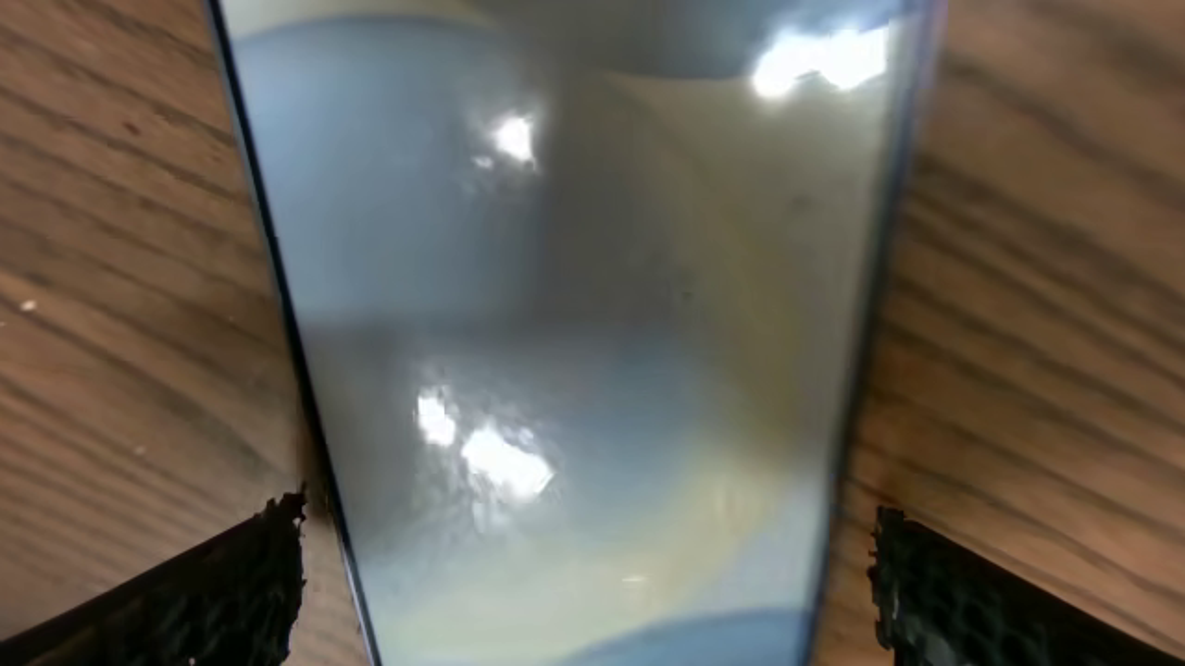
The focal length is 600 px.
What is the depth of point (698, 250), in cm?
8.0
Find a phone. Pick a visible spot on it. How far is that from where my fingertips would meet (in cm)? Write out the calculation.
Where the fingertips would meet: at (588, 547), depth ≈ 9.5 cm
Phone: at (578, 182), depth ≈ 7.7 cm
Ahead = object depth - fingertip depth = 7.7 - 9.5 = -1.8 cm
Right of the fingertips ≈ -0.1 cm
Down from the fingertips ≈ -5.3 cm
Straight-line distance = √(ahead² + right² + down²) = √((-1.8)² + (-0.1)² + (-5.3)²) = 5.6 cm
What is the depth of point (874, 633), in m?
0.11
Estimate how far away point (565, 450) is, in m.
0.09
